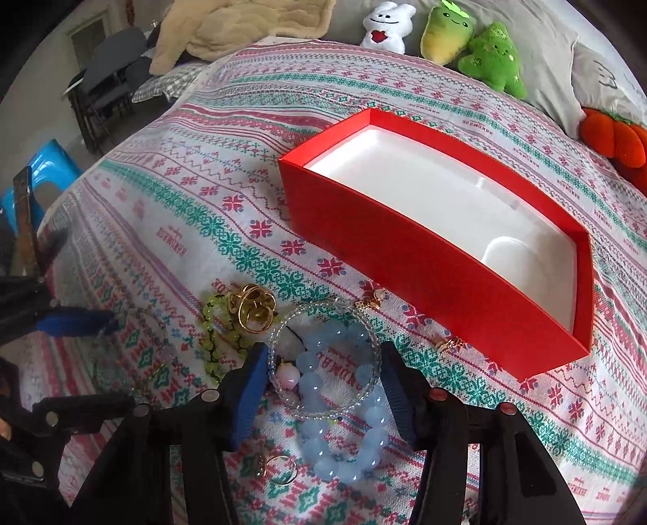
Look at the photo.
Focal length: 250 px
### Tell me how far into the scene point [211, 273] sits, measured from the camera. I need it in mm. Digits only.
140

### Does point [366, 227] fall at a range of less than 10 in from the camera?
Yep

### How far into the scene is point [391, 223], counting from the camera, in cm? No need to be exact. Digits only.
10

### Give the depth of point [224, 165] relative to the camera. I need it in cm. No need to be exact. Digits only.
18

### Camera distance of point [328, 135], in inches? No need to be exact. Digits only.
5

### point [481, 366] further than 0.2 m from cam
Nope

